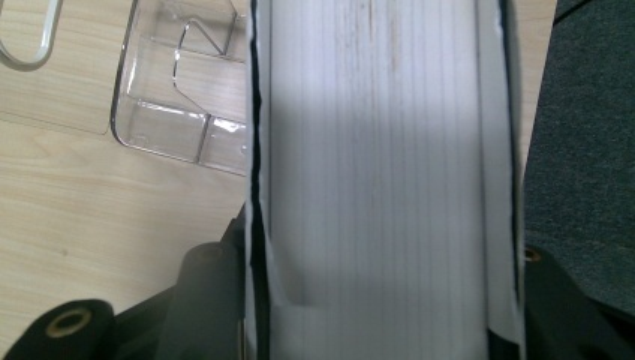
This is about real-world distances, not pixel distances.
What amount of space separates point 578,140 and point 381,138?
3.688 feet

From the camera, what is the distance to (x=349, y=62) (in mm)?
66

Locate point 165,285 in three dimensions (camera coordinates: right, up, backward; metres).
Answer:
(-0.139, -0.097, -0.297)

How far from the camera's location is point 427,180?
0.211ft

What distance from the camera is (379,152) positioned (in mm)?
65

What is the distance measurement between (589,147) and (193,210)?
1.082m

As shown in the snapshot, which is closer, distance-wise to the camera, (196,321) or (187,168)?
(196,321)

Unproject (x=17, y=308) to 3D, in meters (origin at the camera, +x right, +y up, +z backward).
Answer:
(-0.283, -0.121, -0.306)

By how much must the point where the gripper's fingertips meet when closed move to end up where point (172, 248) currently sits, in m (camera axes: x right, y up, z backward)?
(-0.141, -0.056, -0.185)

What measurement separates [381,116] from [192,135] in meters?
0.266

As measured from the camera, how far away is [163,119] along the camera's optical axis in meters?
0.300

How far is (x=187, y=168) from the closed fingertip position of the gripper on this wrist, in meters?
0.226

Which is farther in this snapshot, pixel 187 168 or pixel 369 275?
pixel 187 168

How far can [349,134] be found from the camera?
66 mm

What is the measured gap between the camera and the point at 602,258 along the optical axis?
90.2 cm

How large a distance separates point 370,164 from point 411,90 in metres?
0.017

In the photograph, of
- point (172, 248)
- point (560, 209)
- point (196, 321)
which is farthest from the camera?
point (560, 209)

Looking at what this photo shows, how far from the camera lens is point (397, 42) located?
0.214 feet

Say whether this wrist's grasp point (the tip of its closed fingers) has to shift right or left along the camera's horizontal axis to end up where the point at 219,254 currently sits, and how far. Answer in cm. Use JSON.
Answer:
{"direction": "left", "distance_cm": 3.1}

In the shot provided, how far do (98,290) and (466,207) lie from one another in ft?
1.139

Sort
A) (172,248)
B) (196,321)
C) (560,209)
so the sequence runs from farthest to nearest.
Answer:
(560,209), (172,248), (196,321)

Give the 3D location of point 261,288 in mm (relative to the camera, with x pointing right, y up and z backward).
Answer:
(-12, -23, -67)

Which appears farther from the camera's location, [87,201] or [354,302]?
[87,201]

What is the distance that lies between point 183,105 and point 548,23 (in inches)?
13.08

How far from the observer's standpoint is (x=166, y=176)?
299 millimetres

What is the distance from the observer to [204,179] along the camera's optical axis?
0.974 ft

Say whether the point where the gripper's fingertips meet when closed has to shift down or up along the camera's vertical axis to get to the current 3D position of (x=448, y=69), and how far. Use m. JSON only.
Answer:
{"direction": "up", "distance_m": 0.028}
